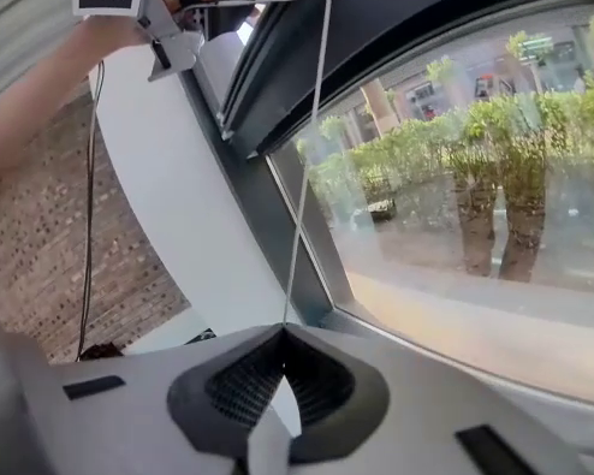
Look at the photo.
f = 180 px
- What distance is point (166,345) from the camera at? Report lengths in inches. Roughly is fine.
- 49 inches.
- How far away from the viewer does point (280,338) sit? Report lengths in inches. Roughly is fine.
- 4 inches.
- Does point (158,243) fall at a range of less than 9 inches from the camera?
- No.
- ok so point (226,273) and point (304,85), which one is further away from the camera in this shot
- Point (226,273).
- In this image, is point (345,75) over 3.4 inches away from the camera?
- Yes.
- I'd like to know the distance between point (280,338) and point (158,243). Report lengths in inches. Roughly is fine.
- 17 inches.
